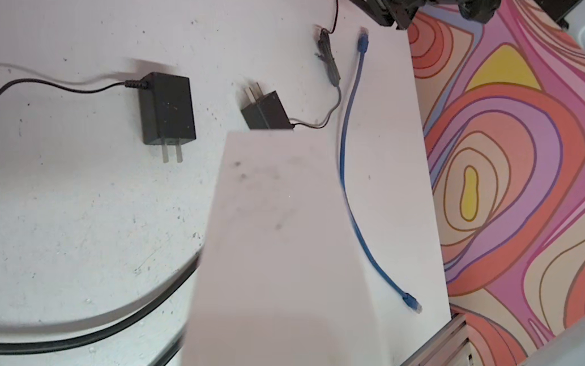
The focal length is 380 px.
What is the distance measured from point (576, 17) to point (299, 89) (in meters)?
0.262

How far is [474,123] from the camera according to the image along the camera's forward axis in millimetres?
709

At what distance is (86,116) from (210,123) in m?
0.111

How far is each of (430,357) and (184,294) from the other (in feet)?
1.519

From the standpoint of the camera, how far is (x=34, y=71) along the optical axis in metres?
0.247

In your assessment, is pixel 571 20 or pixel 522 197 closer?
pixel 571 20

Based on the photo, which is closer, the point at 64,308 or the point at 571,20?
the point at 64,308

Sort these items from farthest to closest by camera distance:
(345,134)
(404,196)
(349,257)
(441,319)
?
(441,319) → (404,196) → (345,134) → (349,257)

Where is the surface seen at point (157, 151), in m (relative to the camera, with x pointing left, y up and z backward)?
(0.111, 0.024, -0.307)

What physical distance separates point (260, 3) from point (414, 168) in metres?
0.378

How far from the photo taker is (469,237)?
72.4cm

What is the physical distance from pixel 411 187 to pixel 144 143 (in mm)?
468

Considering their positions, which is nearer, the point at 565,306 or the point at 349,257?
the point at 349,257

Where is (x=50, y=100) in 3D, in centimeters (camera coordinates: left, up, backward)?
(16.6, 5.3, -25.2)

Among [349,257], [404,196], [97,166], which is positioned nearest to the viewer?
[349,257]

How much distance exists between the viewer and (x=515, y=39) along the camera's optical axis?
66.0 centimetres

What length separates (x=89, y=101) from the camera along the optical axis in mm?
272

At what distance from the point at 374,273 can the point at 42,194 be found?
0.409m

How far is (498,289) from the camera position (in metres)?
0.696

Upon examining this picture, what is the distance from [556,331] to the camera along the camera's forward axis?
25.20 inches

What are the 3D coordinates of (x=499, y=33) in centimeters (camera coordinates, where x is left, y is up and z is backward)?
(-35.9, 24.3, -67.6)

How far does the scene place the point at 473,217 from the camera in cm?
71.9

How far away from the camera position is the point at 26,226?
233mm
